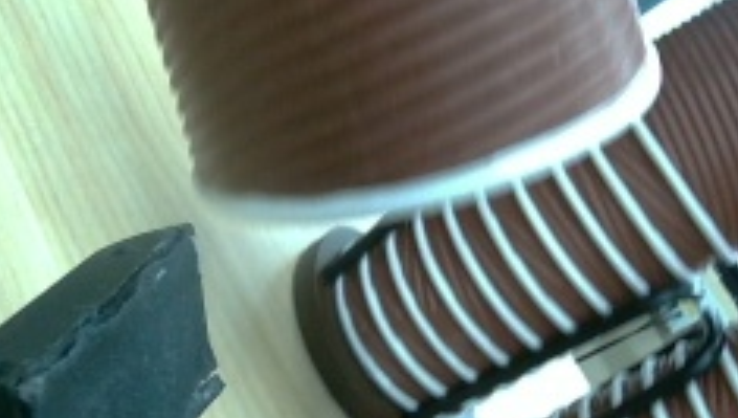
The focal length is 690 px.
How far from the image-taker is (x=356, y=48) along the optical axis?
0.095 meters

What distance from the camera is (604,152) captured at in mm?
215

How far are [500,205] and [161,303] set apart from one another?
0.545 feet

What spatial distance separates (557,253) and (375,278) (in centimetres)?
7.2

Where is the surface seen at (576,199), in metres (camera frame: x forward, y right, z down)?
(0.218, 0.068, -0.003)

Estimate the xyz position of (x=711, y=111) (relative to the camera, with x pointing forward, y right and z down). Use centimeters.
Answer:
(20.2, 10.7, -3.1)

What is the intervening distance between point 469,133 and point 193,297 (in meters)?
0.043

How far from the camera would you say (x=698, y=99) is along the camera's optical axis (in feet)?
0.670

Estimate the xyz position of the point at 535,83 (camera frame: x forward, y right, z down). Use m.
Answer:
(0.096, 0.024, -0.018)

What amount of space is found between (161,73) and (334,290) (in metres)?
0.111

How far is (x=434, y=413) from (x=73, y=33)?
0.620 ft

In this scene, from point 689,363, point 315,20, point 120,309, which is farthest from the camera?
point 689,363

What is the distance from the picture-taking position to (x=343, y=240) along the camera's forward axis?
299 mm

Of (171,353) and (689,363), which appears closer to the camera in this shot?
(171,353)

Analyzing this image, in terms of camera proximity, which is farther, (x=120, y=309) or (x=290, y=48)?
(x=290, y=48)

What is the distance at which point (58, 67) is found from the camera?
23.9cm

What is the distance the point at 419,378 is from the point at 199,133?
0.530 ft

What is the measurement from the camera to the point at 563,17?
97 mm

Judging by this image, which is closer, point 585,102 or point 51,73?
point 585,102

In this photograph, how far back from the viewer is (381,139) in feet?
0.321

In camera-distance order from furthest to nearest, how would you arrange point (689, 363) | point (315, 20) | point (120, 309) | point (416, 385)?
point (416, 385) → point (689, 363) → point (315, 20) → point (120, 309)

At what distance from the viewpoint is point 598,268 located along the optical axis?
0.724ft

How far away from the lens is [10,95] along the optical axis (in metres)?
0.215
